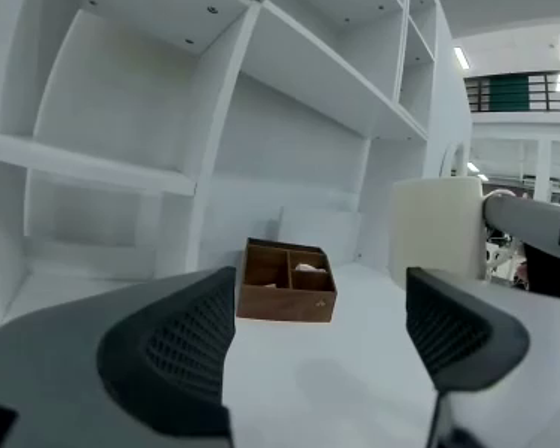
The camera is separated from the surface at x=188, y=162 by 29.1 centimeters.
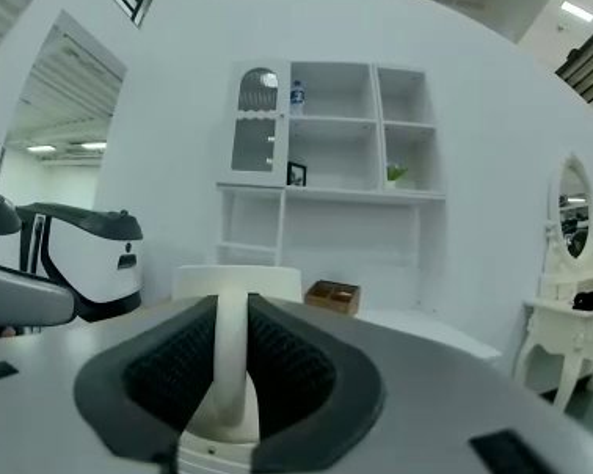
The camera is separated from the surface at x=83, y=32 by 82.7 centimeters.
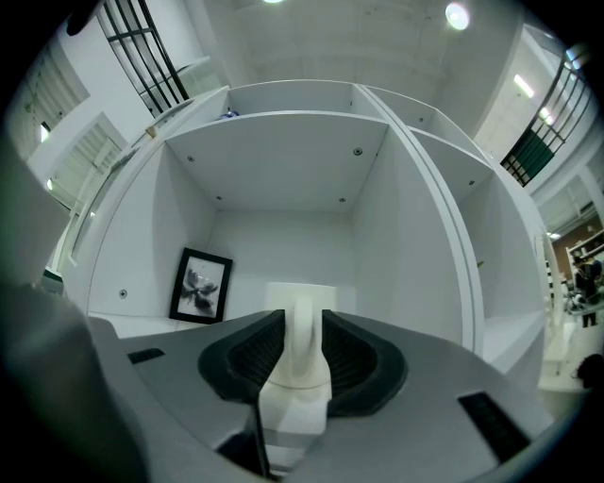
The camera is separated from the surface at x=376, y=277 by 21.1 centimeters.
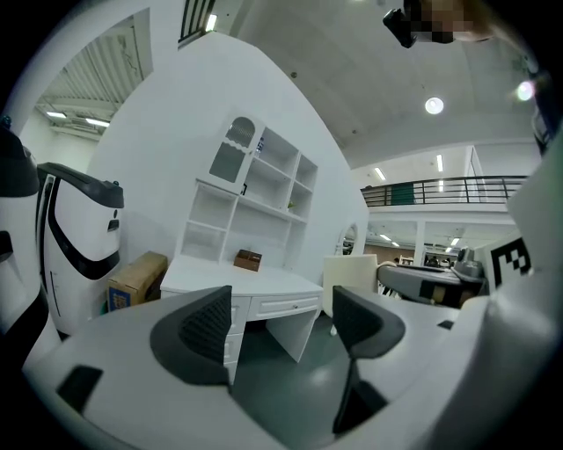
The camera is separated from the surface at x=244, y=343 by 98.0 centimeters.
